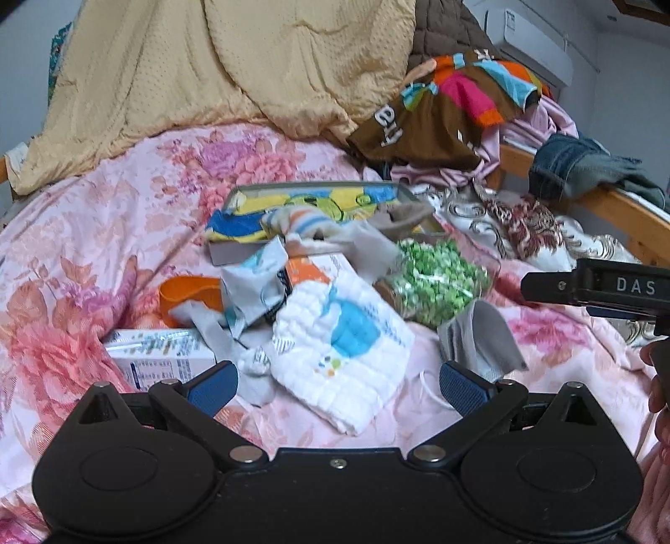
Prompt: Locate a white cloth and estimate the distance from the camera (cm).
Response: (344,356), 26.8 centimetres

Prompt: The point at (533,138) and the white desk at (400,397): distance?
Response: This image doesn't seem to have a white desk in it.

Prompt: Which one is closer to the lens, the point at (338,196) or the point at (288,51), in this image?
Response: Of the two, the point at (338,196) and the point at (288,51), the one nearest the camera is the point at (338,196).

